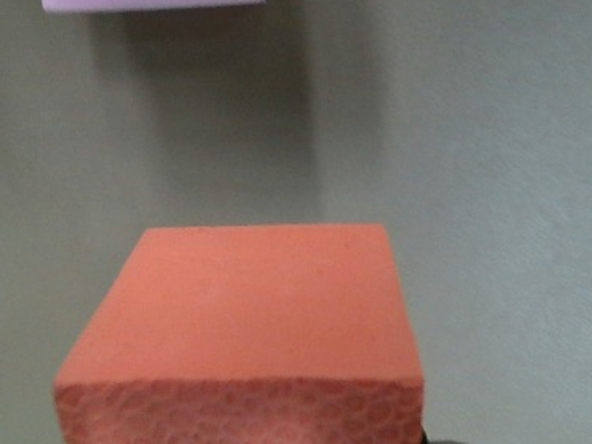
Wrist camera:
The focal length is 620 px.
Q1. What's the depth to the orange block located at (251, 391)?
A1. It's 9.9cm away.

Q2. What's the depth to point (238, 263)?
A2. It's 13.5cm away.

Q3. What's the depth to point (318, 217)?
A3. It's 26.3cm away.

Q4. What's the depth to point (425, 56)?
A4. It's 23.4cm away.

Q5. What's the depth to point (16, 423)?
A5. It's 32.6cm away.

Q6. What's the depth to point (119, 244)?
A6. It's 28.2cm away.

